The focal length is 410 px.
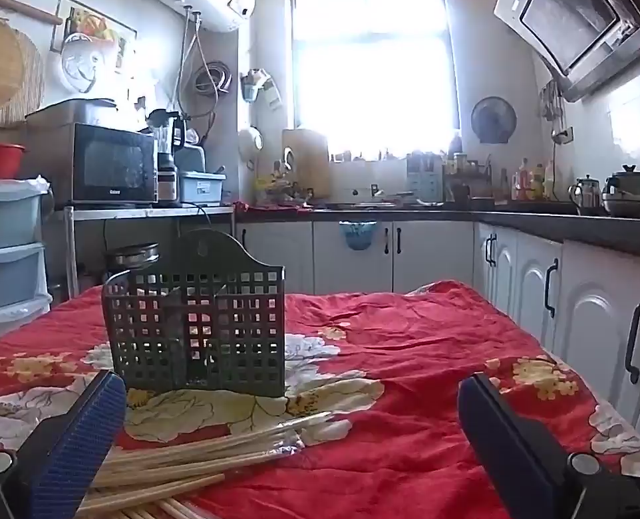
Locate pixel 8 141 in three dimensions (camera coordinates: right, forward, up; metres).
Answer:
(-1.100, 1.098, 0.431)

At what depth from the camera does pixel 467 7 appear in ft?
7.479

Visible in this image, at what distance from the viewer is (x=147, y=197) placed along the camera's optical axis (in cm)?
139.8

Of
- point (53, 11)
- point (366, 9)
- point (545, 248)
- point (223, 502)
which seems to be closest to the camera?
point (223, 502)

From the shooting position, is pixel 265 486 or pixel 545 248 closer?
pixel 265 486

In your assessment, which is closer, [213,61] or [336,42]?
[213,61]

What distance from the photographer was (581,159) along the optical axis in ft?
5.442

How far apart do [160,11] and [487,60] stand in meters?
2.048

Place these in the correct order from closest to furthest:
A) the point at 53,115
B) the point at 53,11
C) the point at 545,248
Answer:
1. the point at 545,248
2. the point at 53,115
3. the point at 53,11

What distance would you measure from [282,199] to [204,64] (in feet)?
3.110

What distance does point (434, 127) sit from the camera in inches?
98.29

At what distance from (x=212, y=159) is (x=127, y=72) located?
806 millimetres

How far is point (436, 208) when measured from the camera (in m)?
2.110

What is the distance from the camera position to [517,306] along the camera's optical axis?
1096 mm

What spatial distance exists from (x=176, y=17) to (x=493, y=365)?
252.8 centimetres

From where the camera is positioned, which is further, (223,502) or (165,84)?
(165,84)

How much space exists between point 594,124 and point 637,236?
1.482 m

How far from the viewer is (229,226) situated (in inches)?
84.58

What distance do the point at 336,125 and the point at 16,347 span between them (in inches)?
98.03

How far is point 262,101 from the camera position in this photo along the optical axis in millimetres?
2608

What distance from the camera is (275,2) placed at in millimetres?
2578

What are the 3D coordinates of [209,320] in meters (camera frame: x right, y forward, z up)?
(-0.102, 0.365, -0.057)

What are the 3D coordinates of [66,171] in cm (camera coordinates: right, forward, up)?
(-77.7, 106.7, 27.6)
